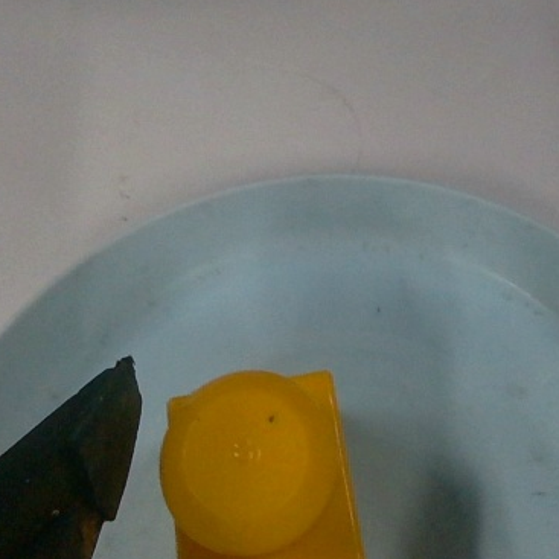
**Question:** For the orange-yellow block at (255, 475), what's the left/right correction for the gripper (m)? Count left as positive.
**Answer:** +0.020

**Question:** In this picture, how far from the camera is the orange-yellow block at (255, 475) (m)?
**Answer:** 0.088

